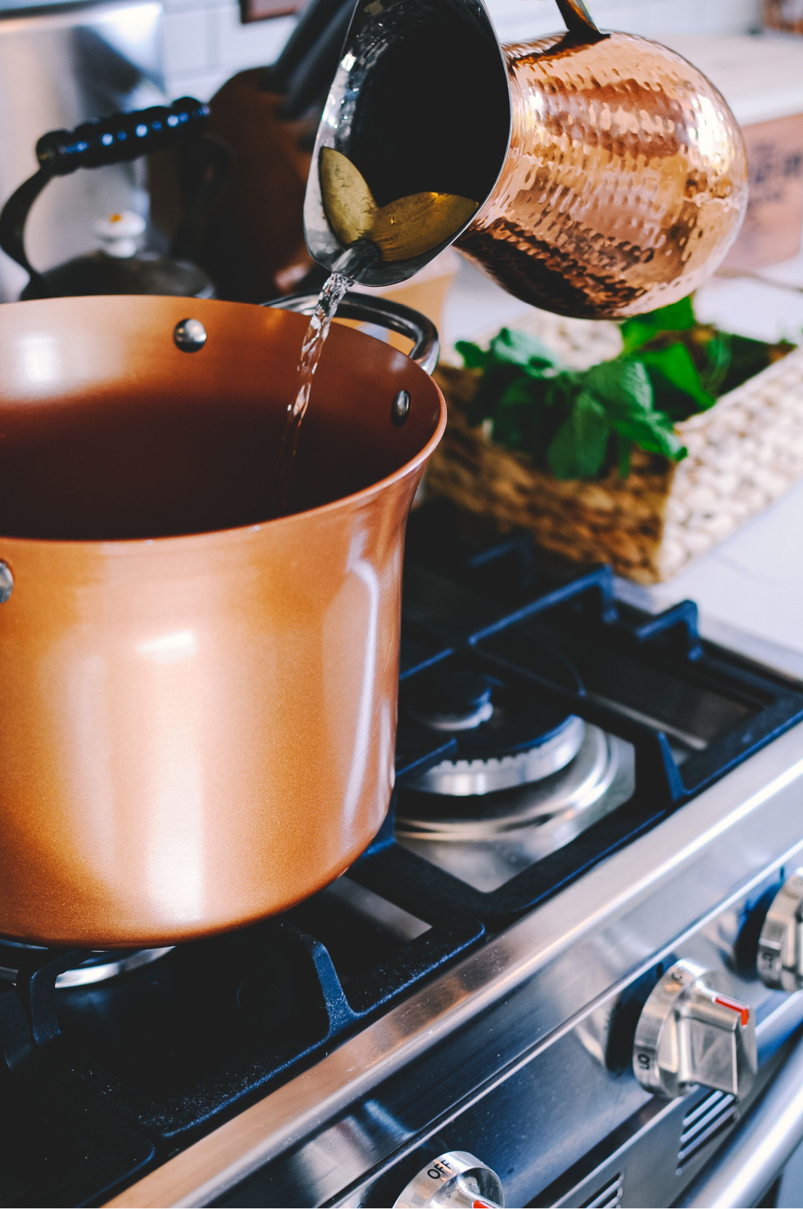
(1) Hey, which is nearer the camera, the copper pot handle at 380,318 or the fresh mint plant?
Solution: copper pot handle
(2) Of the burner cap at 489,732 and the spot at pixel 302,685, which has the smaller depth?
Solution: spot at pixel 302,685
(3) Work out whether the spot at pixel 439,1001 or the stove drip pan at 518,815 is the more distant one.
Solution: stove drip pan at 518,815
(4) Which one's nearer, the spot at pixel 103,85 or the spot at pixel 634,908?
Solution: spot at pixel 634,908
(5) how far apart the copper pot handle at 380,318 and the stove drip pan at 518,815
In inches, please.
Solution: 11.3
